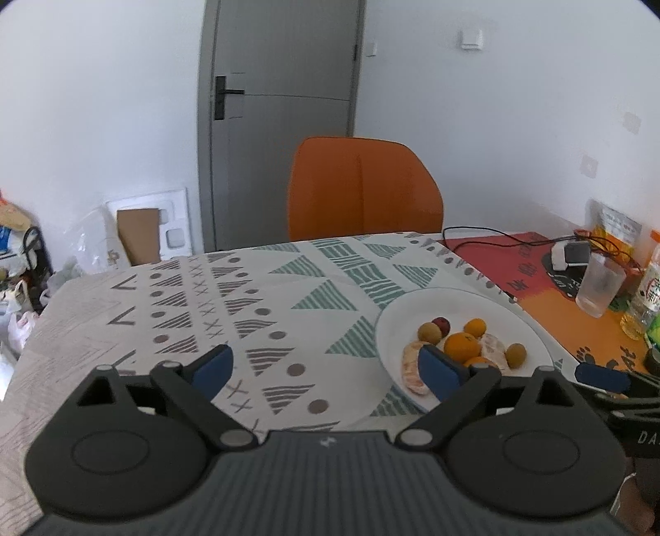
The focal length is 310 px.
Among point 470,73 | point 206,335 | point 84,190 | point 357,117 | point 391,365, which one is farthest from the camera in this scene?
point 357,117

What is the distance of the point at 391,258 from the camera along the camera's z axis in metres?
0.495

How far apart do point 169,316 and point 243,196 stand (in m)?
1.374

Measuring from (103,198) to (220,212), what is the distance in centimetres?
67.8

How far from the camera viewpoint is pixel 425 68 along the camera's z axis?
1050 millimetres

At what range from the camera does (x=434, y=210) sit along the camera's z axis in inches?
32.86

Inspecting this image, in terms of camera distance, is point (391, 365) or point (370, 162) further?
point (370, 162)

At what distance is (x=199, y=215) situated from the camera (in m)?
1.543

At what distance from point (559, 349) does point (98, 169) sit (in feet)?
5.992

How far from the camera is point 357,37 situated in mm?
1360

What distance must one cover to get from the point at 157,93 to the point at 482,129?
57.14 inches

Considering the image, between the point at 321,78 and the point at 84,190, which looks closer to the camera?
the point at 84,190

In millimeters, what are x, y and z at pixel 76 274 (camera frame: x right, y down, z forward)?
(-1271, -7, 1167)

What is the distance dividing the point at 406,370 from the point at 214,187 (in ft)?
4.948

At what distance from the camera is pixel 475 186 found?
99.2 cm

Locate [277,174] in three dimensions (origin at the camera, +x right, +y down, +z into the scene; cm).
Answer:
(-27.5, -55.6, 161.1)

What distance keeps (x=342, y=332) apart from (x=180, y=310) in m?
0.199

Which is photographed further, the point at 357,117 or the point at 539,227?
the point at 357,117

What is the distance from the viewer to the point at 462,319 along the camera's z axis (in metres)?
0.350

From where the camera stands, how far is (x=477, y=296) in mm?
357

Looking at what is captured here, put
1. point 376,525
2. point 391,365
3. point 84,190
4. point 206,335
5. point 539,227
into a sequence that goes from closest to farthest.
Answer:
point 376,525 < point 391,365 < point 206,335 < point 539,227 < point 84,190

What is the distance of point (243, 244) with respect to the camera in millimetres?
1720

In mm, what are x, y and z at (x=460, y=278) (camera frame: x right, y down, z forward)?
(214, 5, 463)
